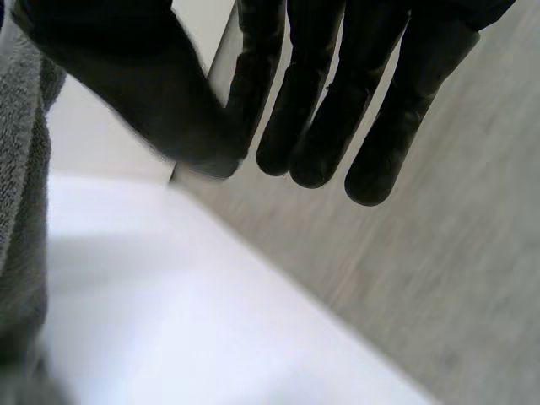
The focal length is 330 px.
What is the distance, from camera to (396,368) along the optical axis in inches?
22.43

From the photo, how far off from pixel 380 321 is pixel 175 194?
23.31 inches

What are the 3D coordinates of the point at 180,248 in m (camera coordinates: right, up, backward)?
(-0.169, -0.095, -0.648)

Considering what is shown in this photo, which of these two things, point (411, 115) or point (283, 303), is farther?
point (283, 303)

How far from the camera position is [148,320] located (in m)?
0.447

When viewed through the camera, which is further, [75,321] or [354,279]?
[354,279]

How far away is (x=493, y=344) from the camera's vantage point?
1.604 ft

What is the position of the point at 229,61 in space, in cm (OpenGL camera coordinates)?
(-9.7, 35.4, -84.7)

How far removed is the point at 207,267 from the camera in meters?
0.624

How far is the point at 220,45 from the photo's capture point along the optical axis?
86.1 cm

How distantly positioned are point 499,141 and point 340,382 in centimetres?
43.3

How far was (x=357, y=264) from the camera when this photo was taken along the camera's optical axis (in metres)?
0.622

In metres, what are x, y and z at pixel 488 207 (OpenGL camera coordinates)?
(0.335, -0.011, -0.500)

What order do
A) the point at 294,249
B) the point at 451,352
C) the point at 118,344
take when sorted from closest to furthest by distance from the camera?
the point at 118,344, the point at 451,352, the point at 294,249

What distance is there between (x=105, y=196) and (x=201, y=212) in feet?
0.767

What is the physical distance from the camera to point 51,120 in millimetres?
675

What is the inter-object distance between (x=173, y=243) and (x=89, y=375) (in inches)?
12.78

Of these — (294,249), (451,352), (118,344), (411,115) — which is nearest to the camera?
(411,115)

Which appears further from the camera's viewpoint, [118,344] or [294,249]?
[294,249]

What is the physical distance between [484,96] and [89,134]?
767 mm

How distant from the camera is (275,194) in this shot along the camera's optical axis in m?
0.743

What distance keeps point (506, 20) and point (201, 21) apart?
2.025 ft

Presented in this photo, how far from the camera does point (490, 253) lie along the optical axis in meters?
0.495
